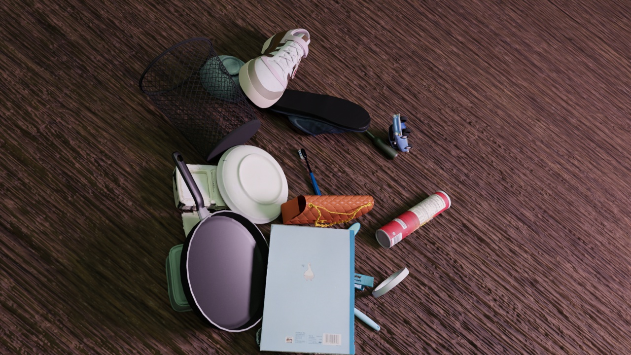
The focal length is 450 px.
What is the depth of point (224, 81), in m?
1.07
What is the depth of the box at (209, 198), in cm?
93.4
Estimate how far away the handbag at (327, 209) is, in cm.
97.8
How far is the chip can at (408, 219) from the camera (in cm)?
109.6
